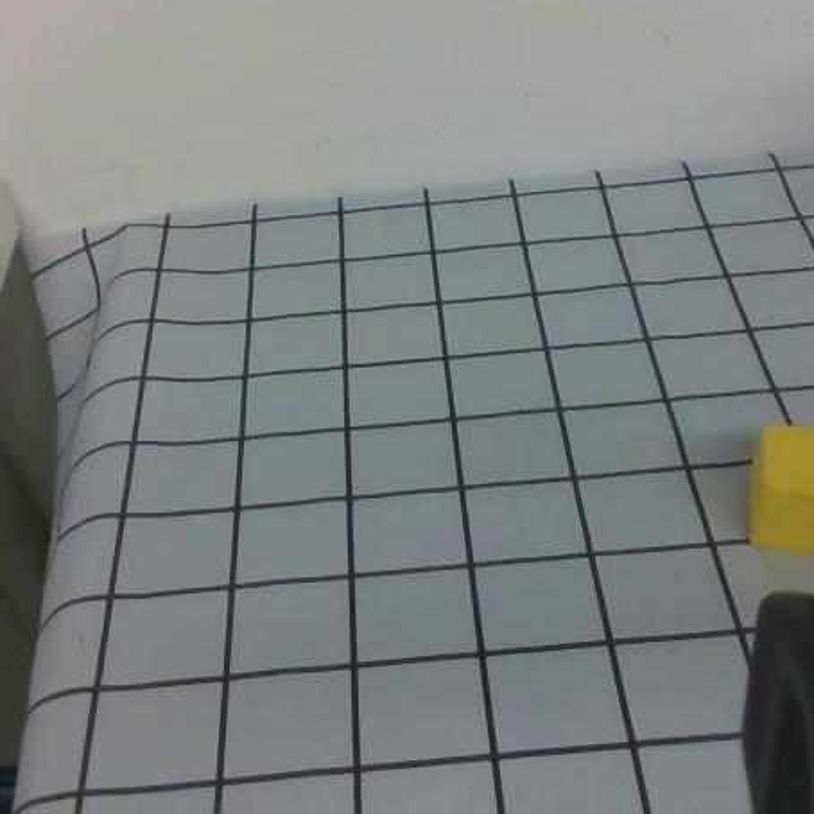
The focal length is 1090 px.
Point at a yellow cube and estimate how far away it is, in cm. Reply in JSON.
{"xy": [807, 468], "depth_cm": 44.0}
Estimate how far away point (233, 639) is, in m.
0.443
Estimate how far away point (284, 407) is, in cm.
53.9
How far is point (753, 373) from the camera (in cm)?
53.7
